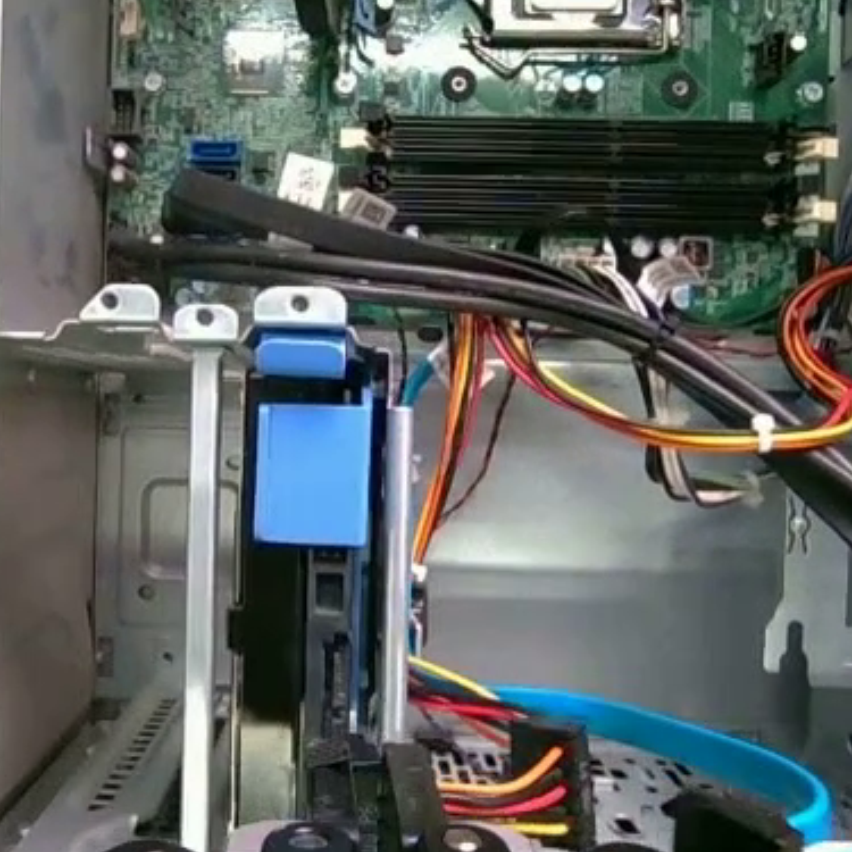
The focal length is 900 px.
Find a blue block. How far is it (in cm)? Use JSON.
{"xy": [310, 478], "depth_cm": 16.8}
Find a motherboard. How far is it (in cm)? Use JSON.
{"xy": [557, 64], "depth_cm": 30.3}
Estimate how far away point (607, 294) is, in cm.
24.9
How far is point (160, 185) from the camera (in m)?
0.31
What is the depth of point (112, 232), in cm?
29.3
